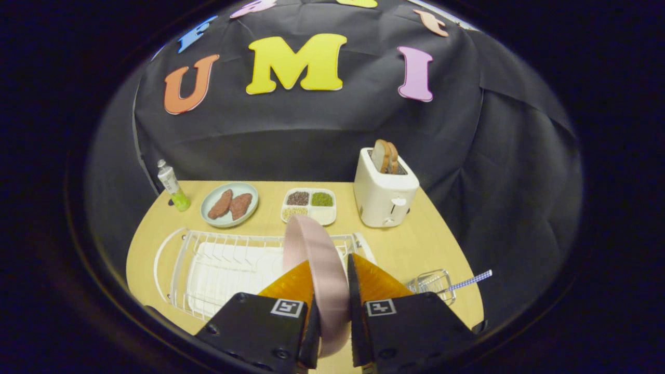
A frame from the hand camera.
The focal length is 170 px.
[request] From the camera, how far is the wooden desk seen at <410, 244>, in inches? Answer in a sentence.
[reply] The wooden desk seen at <410, 244> appears at a camera distance of 16.0 in.
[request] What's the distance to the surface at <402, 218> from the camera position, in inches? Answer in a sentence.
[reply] The surface at <402, 218> appears at a camera distance of 17.1 in.
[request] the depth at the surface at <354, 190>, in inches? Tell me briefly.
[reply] The camera depth at the surface at <354, 190> is 22.5 in.
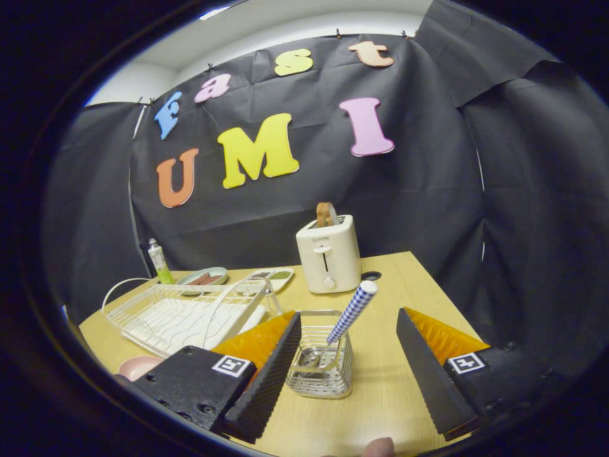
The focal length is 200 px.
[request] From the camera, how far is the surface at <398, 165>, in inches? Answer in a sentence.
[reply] The surface at <398, 165> appears at a camera distance of 25.0 in.
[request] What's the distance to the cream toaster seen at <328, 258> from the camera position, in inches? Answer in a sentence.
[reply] The cream toaster seen at <328, 258> appears at a camera distance of 15.8 in.
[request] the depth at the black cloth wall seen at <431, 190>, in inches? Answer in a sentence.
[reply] The camera depth at the black cloth wall seen at <431, 190> is 24.1 in.
